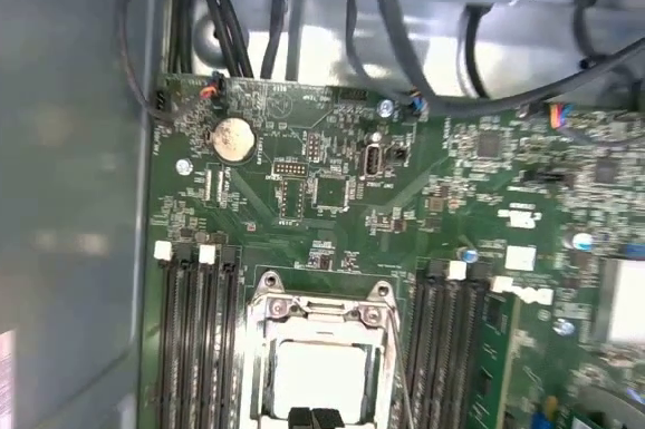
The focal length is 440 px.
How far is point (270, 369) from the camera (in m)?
0.225
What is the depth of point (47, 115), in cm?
12.9
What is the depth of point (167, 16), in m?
0.225
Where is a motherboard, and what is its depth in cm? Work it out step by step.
Location: (366, 256)
Opposite edges: (144, 278), (621, 295)
Apparent span = √((621 − 144)² + (295 − 278)²) = 477 px
Actual span ≈ 23.7 cm
Depth = focal length × actual span ÷ apparent span = 440 × 23.7 ÷ 477 = 21.9 cm
